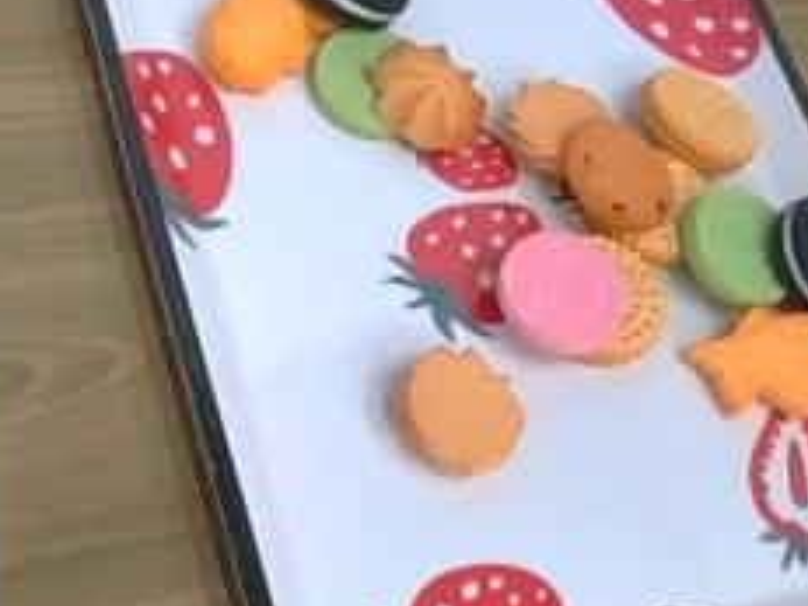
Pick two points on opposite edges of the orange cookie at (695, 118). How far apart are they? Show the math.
Actual size ≈ 4.6 cm
Edge pixels: (654, 77), (743, 166)
Size in pixels = √((743 − 654)² + (166 − 77)²) = 126 px
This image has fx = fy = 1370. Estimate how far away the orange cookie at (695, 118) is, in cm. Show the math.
Distance from the camera = focal length × actual size ÷ size in pixels = 1370 × 4.6 ÷ 126 = 50.0 cm
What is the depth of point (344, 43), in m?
0.480
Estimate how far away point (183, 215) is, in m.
0.447
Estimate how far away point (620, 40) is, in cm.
52.6
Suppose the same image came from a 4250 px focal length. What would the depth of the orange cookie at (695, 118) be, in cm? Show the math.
Distance from the camera = focal length × actual size ÷ size in pixels = 4250 × 4.6 ÷ 126 = 155.2 cm
